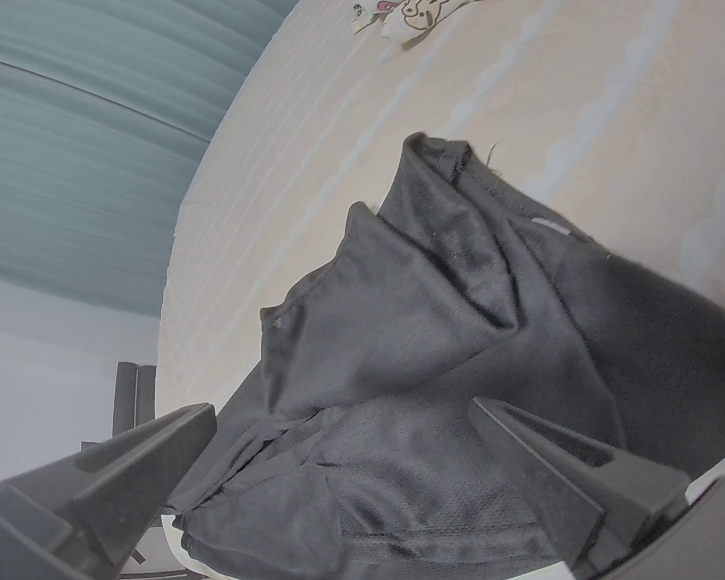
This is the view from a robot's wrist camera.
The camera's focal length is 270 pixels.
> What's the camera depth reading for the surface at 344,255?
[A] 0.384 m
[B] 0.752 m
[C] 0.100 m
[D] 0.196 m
[D]
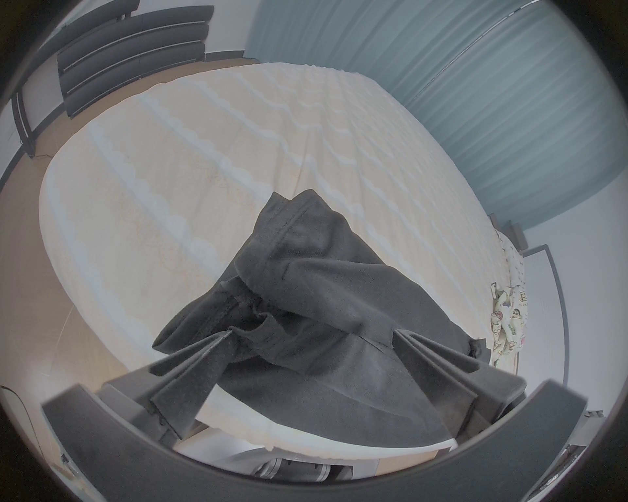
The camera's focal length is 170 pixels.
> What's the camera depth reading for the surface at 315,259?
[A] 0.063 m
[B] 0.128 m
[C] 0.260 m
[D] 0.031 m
[B]
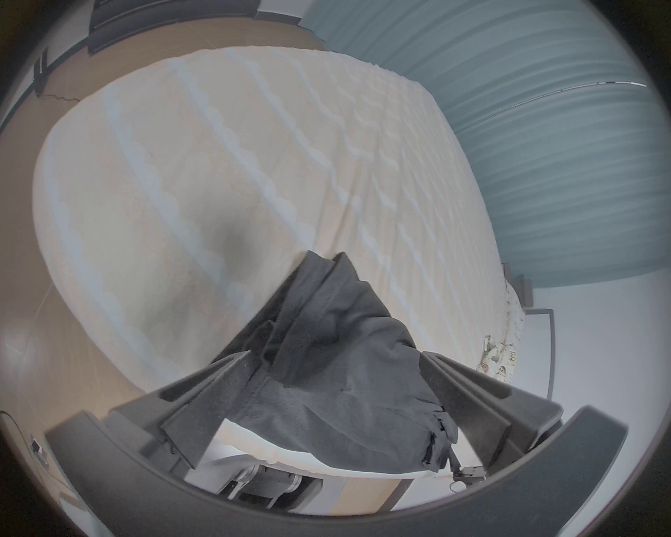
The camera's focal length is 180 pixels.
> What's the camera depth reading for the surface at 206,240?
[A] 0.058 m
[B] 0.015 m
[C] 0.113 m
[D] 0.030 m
[C]
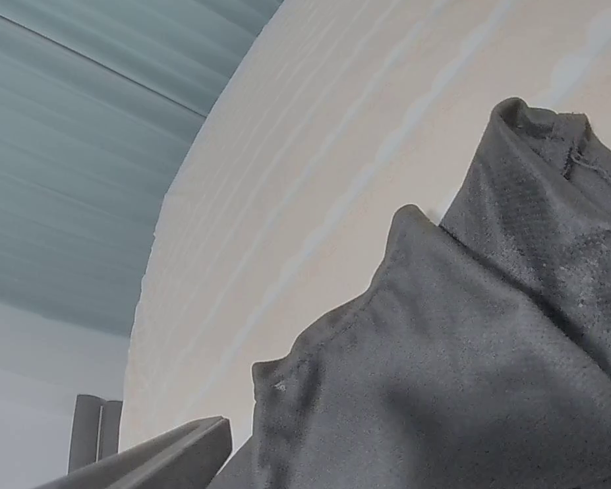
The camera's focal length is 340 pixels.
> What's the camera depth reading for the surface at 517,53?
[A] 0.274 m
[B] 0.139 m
[B]
